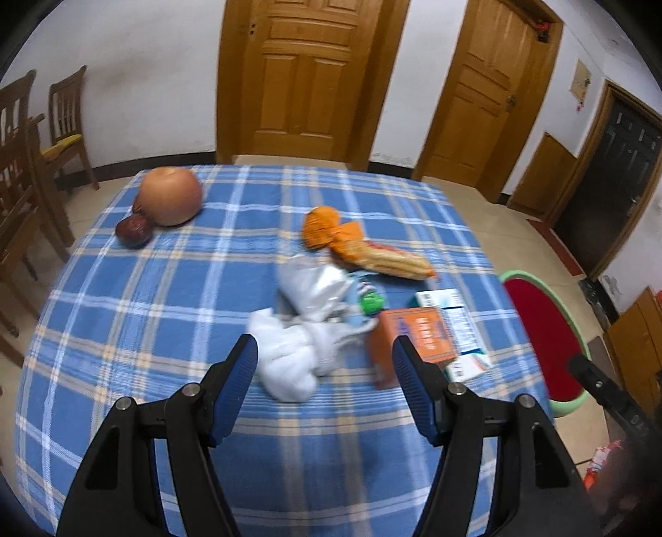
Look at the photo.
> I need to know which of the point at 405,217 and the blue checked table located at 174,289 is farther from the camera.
The point at 405,217, I'd say.
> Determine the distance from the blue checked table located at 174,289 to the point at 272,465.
I'd say 16.2cm.
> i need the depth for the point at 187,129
Close to 116.1cm.
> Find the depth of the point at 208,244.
Roughly 23.7cm.
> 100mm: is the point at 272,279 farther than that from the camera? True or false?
true
